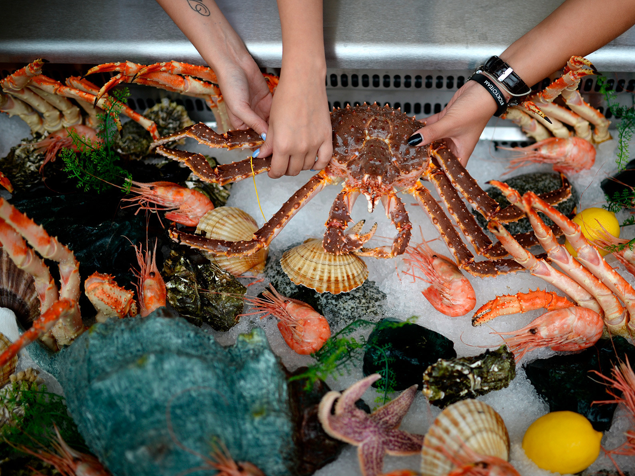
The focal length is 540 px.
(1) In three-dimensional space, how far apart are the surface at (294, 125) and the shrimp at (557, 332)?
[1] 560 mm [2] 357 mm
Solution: [2] 357 mm
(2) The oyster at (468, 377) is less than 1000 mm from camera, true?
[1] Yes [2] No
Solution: [1] Yes
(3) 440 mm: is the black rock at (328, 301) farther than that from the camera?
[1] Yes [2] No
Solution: [1] Yes
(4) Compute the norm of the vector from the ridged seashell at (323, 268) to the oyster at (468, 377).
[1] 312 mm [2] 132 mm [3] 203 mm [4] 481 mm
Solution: [3] 203 mm
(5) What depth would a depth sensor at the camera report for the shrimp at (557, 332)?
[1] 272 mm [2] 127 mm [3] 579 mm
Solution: [3] 579 mm
